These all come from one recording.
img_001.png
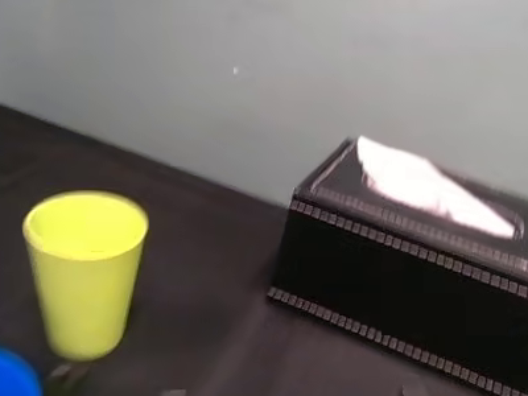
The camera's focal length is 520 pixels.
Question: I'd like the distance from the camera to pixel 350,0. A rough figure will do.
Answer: 672 mm

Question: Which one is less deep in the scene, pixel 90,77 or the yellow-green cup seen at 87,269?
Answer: the yellow-green cup seen at 87,269

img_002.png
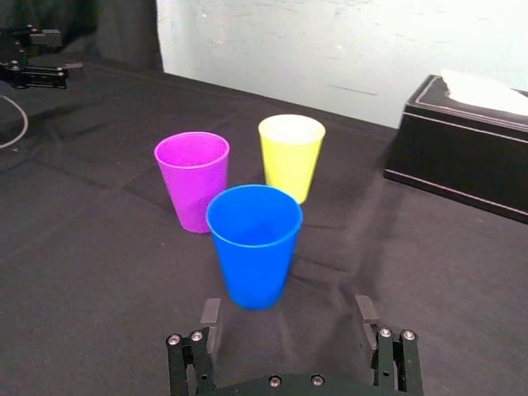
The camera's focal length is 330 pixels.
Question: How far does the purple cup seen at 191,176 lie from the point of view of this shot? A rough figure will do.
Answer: 265 mm

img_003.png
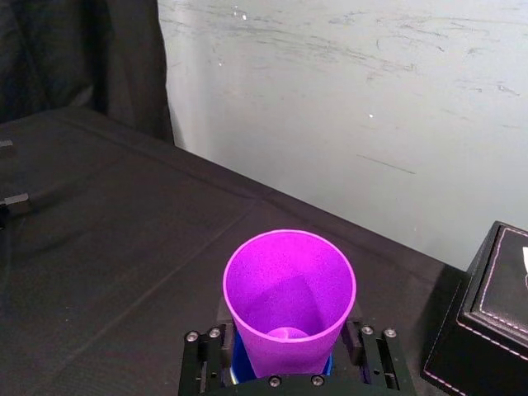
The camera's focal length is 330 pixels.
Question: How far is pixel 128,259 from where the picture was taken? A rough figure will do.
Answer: 385 mm

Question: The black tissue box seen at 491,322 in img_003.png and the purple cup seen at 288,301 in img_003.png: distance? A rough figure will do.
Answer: 140 mm

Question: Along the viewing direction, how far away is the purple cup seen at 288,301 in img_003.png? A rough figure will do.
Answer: 193 mm

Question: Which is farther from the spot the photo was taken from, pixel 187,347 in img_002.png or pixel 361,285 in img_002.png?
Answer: pixel 361,285 in img_002.png

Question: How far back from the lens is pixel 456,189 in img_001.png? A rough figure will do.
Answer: 362 mm

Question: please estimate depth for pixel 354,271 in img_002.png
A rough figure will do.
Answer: 287 mm

